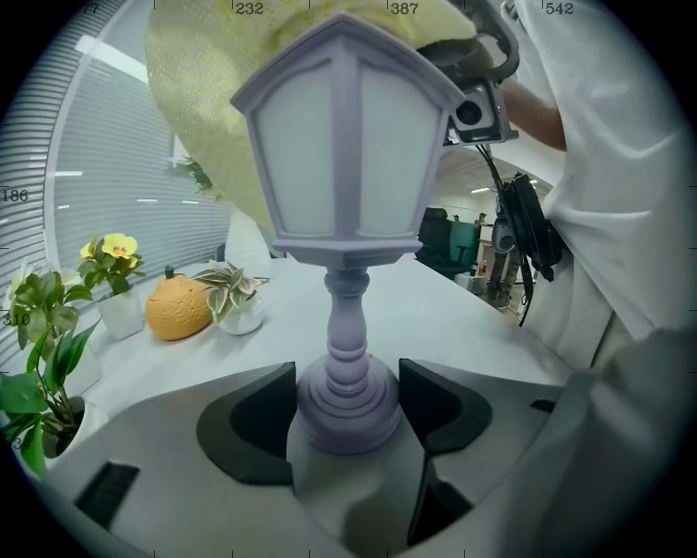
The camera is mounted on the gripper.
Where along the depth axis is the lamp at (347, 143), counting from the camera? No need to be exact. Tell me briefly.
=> Somewhere near 0.03 metres.
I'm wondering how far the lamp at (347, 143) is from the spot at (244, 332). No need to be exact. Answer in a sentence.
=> My estimate is 0.20 metres.
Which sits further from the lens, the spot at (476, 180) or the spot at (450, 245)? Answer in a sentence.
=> The spot at (476, 180) is the more distant one.
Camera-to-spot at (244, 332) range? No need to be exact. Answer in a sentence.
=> It's about 0.16 metres away.
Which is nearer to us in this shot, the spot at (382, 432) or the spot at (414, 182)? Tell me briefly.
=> Should be the spot at (414, 182).
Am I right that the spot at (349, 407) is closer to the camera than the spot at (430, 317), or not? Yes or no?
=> Yes
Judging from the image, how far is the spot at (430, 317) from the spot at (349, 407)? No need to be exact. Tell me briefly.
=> Straight line: 0.18 metres.
